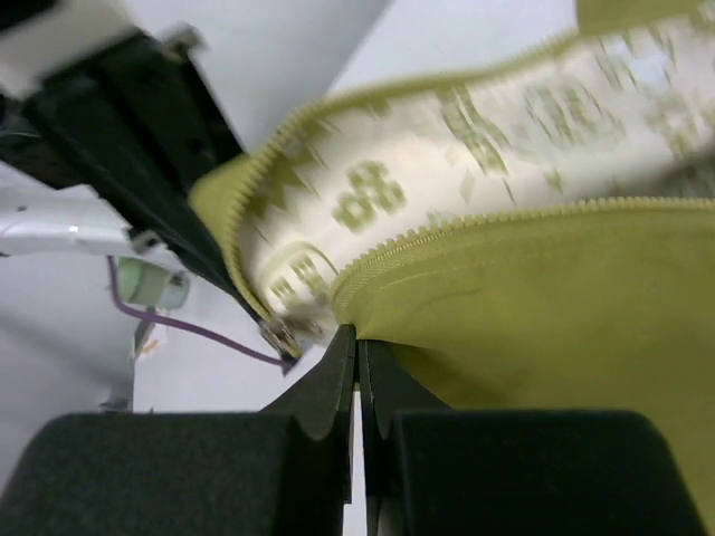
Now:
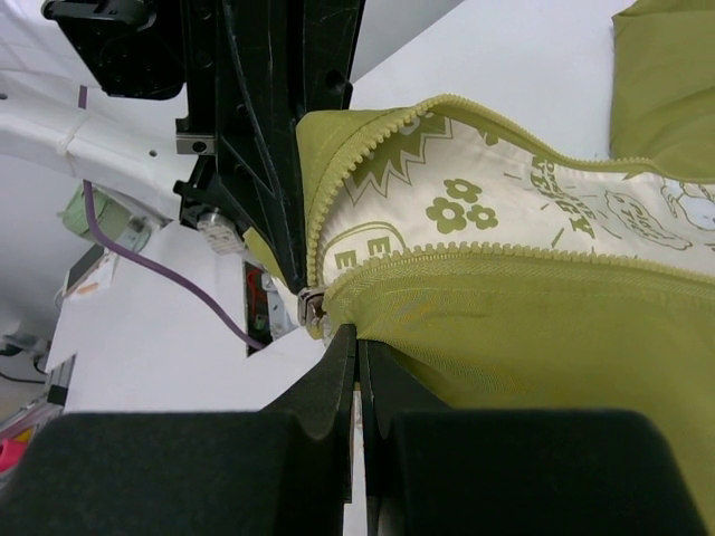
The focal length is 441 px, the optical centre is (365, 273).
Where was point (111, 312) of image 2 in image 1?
[172, 363]
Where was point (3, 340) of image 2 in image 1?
[101, 408]
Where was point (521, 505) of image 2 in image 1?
on the gripper
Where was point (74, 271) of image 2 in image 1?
[137, 334]
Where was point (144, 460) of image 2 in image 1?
on the gripper
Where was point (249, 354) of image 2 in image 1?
[285, 374]
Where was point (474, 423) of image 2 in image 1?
on the gripper
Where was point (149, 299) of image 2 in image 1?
[198, 345]
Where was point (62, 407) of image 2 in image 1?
hidden
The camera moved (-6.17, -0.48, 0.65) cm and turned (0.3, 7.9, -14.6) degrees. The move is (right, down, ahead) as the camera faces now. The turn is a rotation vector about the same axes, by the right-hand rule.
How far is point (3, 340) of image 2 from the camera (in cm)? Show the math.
Same point in image 1: (101, 408)
Lens distortion: small
With the camera's turn undone = (101, 408) rotated by (-0.3, -7.9, 14.6) degrees = (-20, 338)
Parallax in x = -20 - 3 = -23 px
Pixels from centre = -20 - 365 = -385 px
Depth = (focal length × move right - pixels from centre × move ahead) / parallax = (441 × (-6.17) - (-385) × 0.65) / (-23) = (-2720.97 - (-250.25)) / (-23) = -2470.72 / (-23) = 107.4 cm
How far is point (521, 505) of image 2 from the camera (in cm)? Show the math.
Same point in image 1: it moves with the camera, so can't triangulate
Depth ≈ 3.0 cm
